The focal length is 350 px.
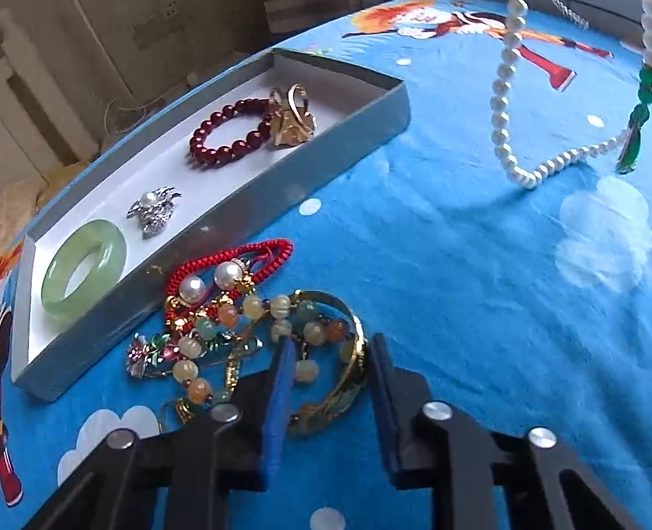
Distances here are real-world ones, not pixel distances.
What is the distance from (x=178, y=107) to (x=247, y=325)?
22.7 centimetres

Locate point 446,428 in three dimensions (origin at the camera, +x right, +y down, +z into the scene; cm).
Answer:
(2.6, 3.6, 6.8)

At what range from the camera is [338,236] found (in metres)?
0.169

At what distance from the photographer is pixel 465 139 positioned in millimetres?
187

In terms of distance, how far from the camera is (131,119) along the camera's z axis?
811 mm

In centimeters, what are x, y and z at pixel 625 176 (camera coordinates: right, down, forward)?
(17.1, -5.0, 14.1)

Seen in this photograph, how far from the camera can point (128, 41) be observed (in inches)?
29.44

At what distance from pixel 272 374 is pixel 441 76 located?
0.834 feet

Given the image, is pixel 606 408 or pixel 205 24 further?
pixel 205 24

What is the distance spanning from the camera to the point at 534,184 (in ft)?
0.501

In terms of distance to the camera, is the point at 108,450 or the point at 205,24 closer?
the point at 108,450

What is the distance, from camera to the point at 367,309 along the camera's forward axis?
14.3cm

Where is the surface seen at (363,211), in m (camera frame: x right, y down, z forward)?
(0.019, -0.027, 0.175)

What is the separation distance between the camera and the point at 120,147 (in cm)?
25.4

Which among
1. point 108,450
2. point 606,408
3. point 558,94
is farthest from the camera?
point 558,94

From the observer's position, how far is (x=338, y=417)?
0.392 ft

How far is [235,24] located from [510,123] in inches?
41.57

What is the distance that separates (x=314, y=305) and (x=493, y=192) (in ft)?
0.346

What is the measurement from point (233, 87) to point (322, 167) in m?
0.172

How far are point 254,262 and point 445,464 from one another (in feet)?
0.428

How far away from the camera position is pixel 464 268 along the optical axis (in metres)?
0.140

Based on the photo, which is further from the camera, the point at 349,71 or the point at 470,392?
the point at 349,71

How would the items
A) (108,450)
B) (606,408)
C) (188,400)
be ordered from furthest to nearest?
(188,400)
(606,408)
(108,450)
